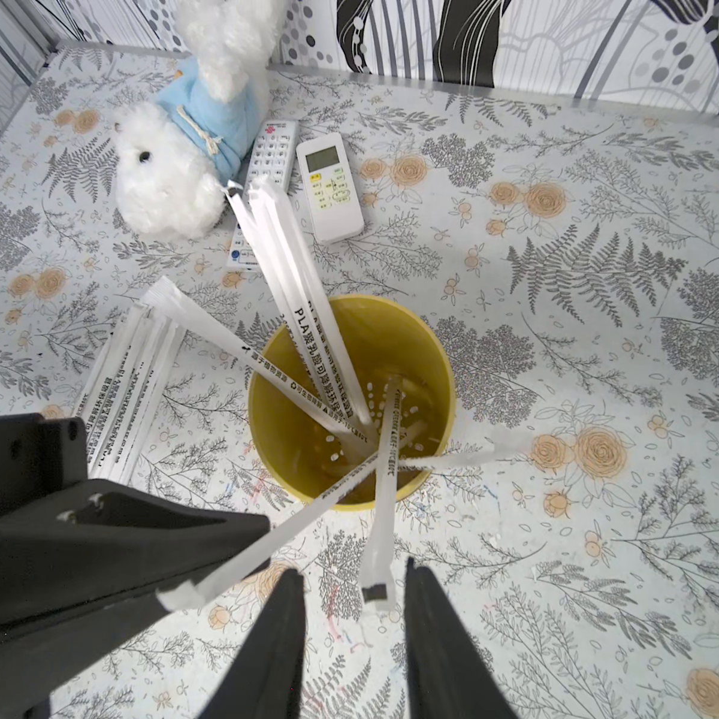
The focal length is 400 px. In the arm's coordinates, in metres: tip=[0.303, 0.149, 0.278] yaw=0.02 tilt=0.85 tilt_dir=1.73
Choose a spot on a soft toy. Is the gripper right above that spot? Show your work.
Soft toy: pixel (183, 138)
Where the gripper would land: (405, 549)
Gap right in the image ≈ -0.198 m
Gap up in the image ≈ 0.344 m
Image right, in the arm's axes = (cos(yaw), sin(yaw)) = (cos(0.02), sin(0.02)) = (1.000, 0.020)
Image up, in the arm's axes = (-sin(yaw), cos(yaw)) = (-0.020, 1.000)
Move = gap right × image right + gap up × image up = -0.198 × (1.000, 0.020) + 0.344 × (-0.020, 1.000) = (-0.205, 0.340) m
New position = tip + move = (0.303, 0.149) + (-0.205, 0.340) = (0.098, 0.489) m
Length of the move = √((-0.205)² + 0.340²) = 0.397 m
Lined up (within 0.02 m)? 0.397 ≥ 0.02, so no
